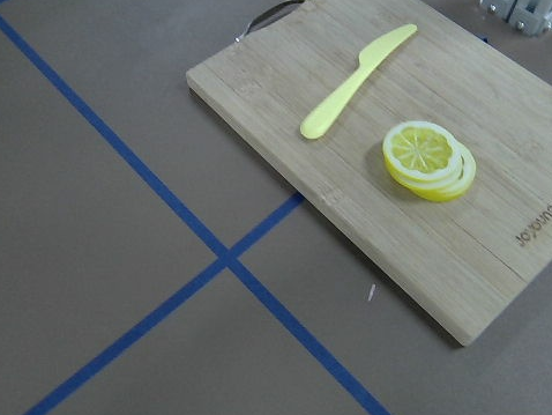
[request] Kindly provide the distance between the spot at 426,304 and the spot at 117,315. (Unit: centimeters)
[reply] Around 22.4 centimeters.
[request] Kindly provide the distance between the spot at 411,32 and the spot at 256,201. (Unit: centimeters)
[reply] Around 23.0 centimeters.
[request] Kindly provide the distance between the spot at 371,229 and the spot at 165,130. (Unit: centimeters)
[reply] Around 20.4 centimeters.
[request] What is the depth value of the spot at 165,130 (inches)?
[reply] The camera is 18.8 inches from the spot at 165,130.
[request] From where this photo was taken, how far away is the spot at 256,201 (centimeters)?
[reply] Maybe 43.9 centimeters.
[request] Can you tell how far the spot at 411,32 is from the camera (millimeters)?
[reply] The camera is 513 millimeters from the spot at 411,32.
